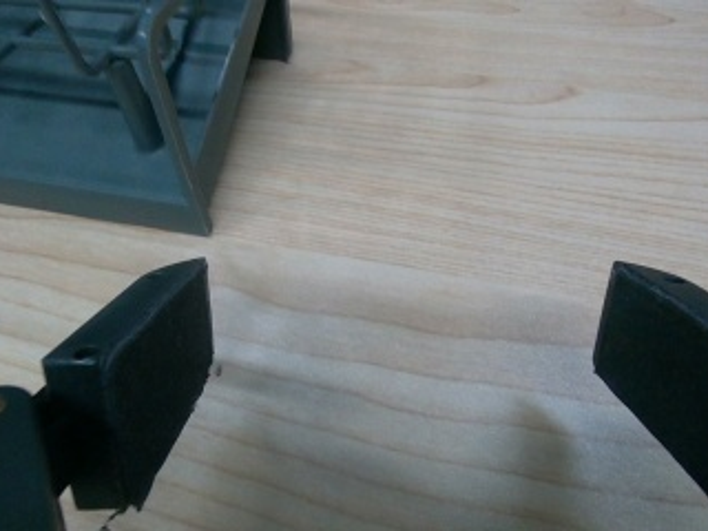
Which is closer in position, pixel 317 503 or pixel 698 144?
pixel 317 503

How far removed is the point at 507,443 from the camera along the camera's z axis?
0.108 metres

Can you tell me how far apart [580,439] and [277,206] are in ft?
0.337

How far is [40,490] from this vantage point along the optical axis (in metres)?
0.048

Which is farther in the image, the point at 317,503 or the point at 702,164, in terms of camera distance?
the point at 702,164

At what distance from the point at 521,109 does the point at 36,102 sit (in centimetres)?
16.0

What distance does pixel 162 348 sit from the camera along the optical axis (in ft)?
0.245

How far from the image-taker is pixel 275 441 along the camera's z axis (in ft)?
0.355

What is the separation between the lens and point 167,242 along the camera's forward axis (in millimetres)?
141

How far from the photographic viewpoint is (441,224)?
0.144m

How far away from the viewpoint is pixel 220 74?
143mm

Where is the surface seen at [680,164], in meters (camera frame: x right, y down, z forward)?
(0.108, -0.033, 0.158)

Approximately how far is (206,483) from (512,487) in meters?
0.066

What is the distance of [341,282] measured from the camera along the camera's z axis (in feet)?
0.435

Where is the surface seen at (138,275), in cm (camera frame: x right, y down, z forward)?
(-6.1, 0.3, 13.7)

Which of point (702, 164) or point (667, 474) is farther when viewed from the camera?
point (702, 164)

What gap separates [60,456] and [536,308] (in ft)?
0.359
